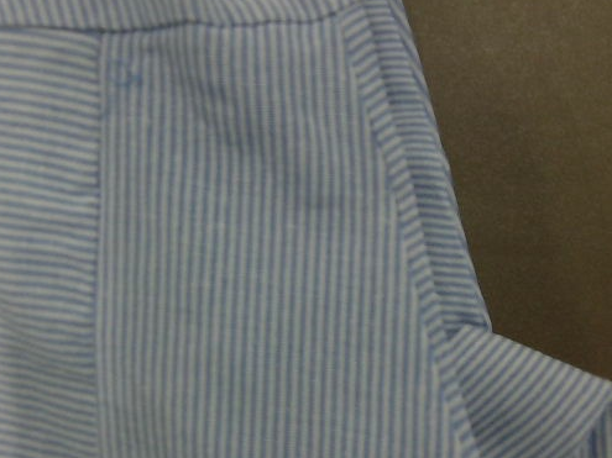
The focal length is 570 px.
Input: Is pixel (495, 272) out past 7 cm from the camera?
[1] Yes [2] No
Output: 1
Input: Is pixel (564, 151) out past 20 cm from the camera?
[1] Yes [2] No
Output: 2
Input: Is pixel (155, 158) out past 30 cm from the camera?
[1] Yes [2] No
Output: 2
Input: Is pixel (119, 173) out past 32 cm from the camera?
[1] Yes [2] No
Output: 2
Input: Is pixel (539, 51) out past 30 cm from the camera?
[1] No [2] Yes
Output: 1
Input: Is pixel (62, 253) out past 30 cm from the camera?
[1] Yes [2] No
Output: 2
